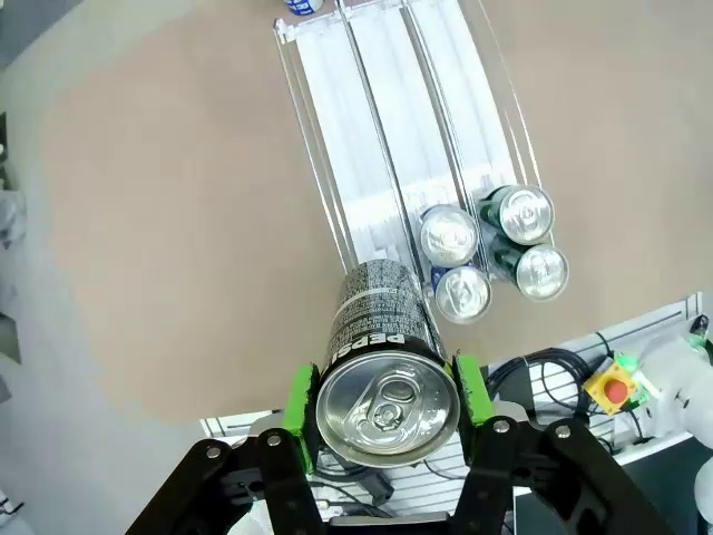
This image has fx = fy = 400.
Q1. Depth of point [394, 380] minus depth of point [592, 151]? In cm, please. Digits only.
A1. -31.1

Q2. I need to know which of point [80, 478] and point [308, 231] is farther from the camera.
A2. point [80, 478]

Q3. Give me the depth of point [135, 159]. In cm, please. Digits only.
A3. 51.8

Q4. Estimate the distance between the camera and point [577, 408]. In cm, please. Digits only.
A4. 64.9

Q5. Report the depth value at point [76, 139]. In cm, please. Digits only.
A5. 52.6

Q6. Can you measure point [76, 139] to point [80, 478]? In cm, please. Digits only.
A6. 237.5

